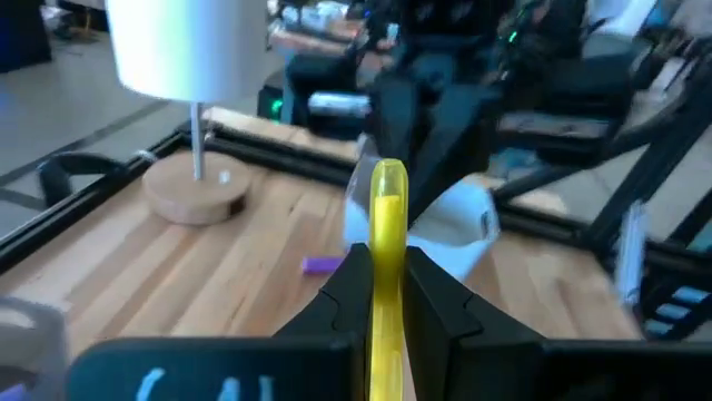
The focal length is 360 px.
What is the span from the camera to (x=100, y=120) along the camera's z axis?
2.248m

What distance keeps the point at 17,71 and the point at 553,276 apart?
11.602ft

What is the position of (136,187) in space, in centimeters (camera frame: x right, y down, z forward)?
(-31.2, -2.3, 50.2)

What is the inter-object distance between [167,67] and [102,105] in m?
2.639

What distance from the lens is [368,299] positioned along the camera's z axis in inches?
2.85

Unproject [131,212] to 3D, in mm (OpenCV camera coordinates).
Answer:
(-293, 11, 462)

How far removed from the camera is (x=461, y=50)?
206 mm

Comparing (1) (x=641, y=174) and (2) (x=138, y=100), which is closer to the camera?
(1) (x=641, y=174)

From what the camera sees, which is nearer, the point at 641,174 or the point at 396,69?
the point at 396,69

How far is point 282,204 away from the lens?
0.541 metres

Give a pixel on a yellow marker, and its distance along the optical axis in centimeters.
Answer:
(386, 255), 9.5 centimeters

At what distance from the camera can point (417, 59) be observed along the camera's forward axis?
0.696 feet

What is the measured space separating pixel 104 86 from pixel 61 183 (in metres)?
2.772

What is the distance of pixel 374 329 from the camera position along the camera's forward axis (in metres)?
0.098

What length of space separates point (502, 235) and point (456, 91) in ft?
1.504

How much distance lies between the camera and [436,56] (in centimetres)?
20.9

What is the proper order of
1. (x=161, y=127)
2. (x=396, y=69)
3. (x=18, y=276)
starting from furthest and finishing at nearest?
(x=161, y=127), (x=18, y=276), (x=396, y=69)

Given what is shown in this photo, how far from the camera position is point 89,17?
131.37 inches
